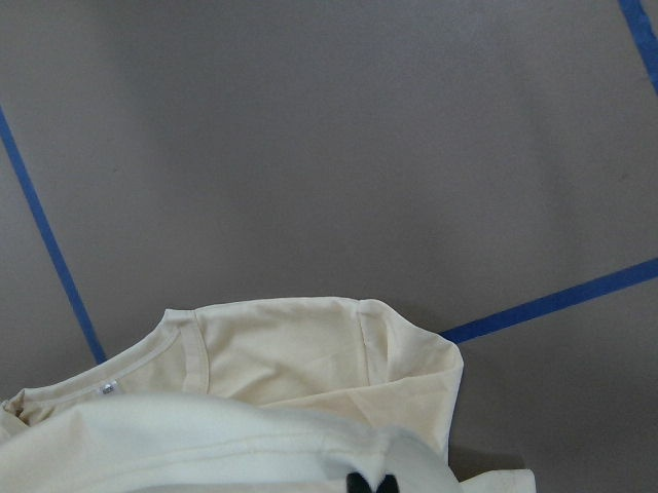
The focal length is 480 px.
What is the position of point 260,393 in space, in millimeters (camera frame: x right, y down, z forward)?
(-46, 98, 313)

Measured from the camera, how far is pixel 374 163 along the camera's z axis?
0.290 m

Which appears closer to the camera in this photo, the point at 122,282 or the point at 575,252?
the point at 575,252

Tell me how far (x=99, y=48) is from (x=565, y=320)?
13.80 inches

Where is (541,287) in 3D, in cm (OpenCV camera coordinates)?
(12.1, 2.4, 27.3)

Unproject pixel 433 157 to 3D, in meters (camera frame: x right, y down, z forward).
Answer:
(0.061, -0.052, 0.281)

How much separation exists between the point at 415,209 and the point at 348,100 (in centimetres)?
7.8

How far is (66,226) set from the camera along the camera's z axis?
1.147 ft

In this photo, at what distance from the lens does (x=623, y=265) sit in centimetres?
26.1

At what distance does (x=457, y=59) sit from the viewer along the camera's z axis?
0.273 meters

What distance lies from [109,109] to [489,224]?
0.267 metres

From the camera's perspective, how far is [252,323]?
0.311 metres

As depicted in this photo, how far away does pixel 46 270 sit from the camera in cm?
35.7

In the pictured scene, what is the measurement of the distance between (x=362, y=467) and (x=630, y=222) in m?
0.197

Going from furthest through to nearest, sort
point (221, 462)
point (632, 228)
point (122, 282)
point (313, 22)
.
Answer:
point (122, 282) > point (313, 22) > point (632, 228) > point (221, 462)

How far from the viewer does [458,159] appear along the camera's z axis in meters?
0.278

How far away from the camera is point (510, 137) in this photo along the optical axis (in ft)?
0.885

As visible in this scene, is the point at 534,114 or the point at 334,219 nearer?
the point at 534,114

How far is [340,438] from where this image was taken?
192 mm

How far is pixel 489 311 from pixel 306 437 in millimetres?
139

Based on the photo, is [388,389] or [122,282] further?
[122,282]

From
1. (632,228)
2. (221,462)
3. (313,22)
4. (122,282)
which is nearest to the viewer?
(221,462)

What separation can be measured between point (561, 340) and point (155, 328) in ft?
0.859
